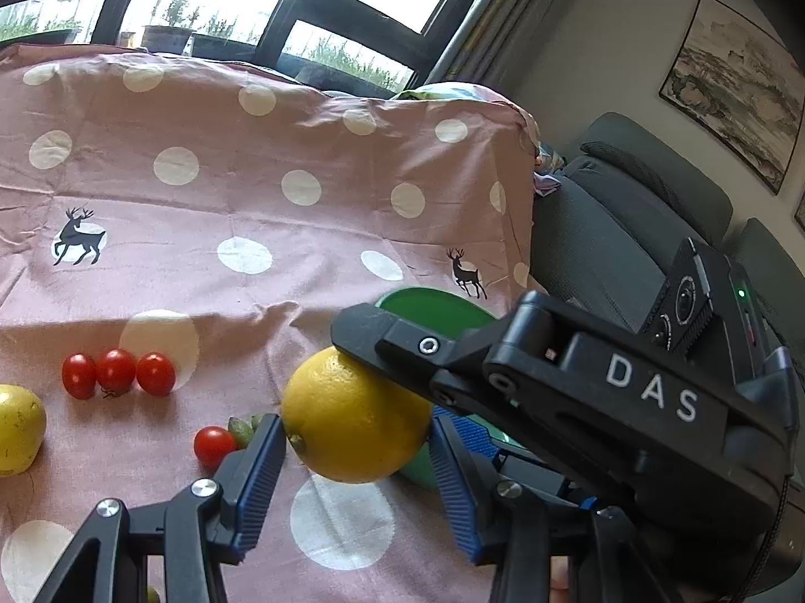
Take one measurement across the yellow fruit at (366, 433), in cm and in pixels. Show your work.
Physical size ≈ 4.7 cm
Opposite edges: (285, 387), (411, 459)
Apparent size = √((411 − 285)² + (459 − 387)²) = 145 px
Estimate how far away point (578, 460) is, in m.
0.062
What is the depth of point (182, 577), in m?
0.045
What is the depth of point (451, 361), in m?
0.070
